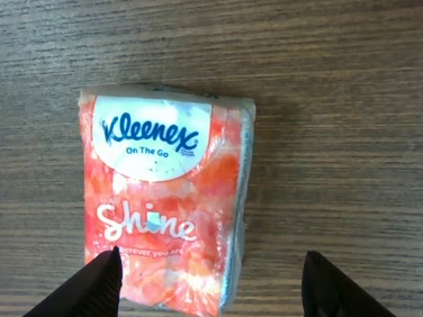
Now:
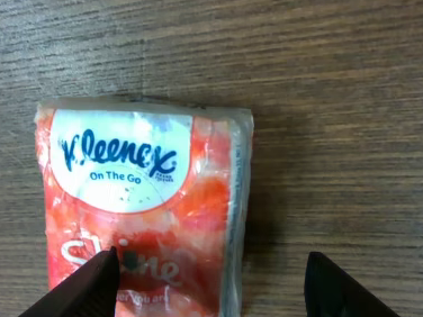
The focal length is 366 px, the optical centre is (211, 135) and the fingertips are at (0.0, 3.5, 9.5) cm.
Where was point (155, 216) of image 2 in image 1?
[177, 184]
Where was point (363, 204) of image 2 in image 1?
[340, 177]
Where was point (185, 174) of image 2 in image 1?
[204, 151]
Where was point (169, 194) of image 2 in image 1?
[190, 167]
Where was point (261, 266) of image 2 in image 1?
[256, 227]
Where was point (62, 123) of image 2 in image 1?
[103, 107]
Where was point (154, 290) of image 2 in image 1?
[172, 245]
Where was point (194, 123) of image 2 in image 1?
[212, 109]
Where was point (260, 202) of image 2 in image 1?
[257, 175]
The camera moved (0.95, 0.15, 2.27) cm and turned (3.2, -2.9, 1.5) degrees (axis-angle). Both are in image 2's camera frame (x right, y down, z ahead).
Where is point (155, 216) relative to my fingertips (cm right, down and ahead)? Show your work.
Match in image 1: (177, 184)
Lens distortion: small
With the camera's turn undone = (177, 184) rotated by (-3.2, 2.9, -1.5) degrees = (197, 205)
Parallax in x = 197 − 155 = 42 px
Pixels from centre = 197 − 211 = -14 px
Depth = (focal length × move right − pixels from centre × move ahead) / parallax = (366 × 0.95 − (-14) × 2.27) / 42 = (347.7 − (-31.78)) / 42 = 379.48 / 42 = 9.0 cm
Right of the camera = (x − centre x) × depth / focal length = (155 − 211) × 9.0 / 366 = -1.4 cm
Down from the camera = (y − centre y) × depth / focal length = (216 − 135) × 9.0 / 366 = 2.0 cm
Offset = (right, down, depth) − fingertips = (-1.4, 2.0, 9.0) − (0.0, 3.5, 9.5) = (-1.4, -1.5, -0.5) cm
Between the fingers? maybe
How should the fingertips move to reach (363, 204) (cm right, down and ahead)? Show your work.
Match in image 1: (340, 177)
Lens distortion: small
With the camera's turn undone = (340, 177) rotated by (-3.2, 2.9, -1.5) degrees = (364, 195)
Parallax in y = 195 − 204 = -9 px, too small to triangulate
Depth by eye ≈ 10.2 cm
Right of the camera = (x − centre x) × depth / focal length = (363 − 211) × 10.2 / 366 = 4.2 cm
Down from the camera = (y − centre y) × depth / focal length = (204 − 135) × 10.2 / 366 = 1.9 cm
Offset = (right, down, depth) − fingertips = (4.2, 1.9, 10.2) − (0.0, 3.5, 9.5) = (4.2, -1.6, 0.7) cm
Between the fingers? maybe
